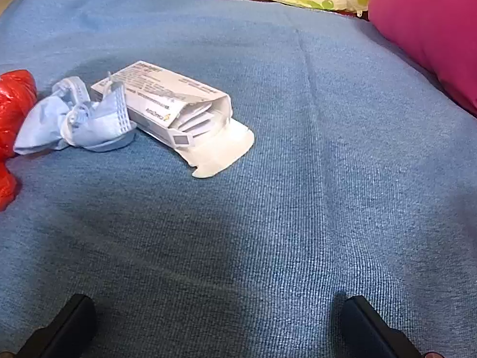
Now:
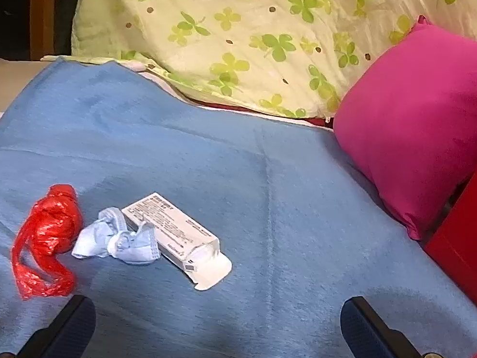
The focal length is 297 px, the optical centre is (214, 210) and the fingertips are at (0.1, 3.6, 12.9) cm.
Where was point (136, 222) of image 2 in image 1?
[105, 92]
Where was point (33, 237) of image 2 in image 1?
out of view
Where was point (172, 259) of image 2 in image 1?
[154, 134]
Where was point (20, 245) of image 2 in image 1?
out of view
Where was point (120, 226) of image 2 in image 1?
[78, 97]
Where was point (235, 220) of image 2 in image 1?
[256, 86]
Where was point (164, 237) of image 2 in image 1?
[141, 101]
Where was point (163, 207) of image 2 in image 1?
[147, 71]
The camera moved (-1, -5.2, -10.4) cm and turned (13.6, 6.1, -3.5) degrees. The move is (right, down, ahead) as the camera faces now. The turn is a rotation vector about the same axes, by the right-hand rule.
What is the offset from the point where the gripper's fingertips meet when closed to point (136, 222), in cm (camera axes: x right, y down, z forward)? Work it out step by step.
In image 1: (105, 92)
Lens distortion: too large to triangulate
Depth ≈ 28.7 cm
Right of the camera ≈ -7.8 cm
Down from the camera ≈ 1.2 cm
Offset = (right, down, depth) - fingertips = (-7.8, 1.2, 28.7) - (0.1, 3.6, 12.9) = (-7.9, -2.4, 15.8) cm
Would the fingertips close on that exact spot? no
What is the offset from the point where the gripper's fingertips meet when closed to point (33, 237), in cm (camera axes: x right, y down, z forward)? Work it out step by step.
In image 1: out of view, so can't triangulate
Depth ≈ 24.8 cm
Right of the camera ≈ -17.7 cm
Down from the camera ≈ 2.6 cm
Offset = (right, down, depth) - fingertips = (-17.7, 2.6, 24.8) - (0.1, 3.6, 12.9) = (-17.8, -1.0, 11.9) cm
Would the fingertips close on that exact spot? no
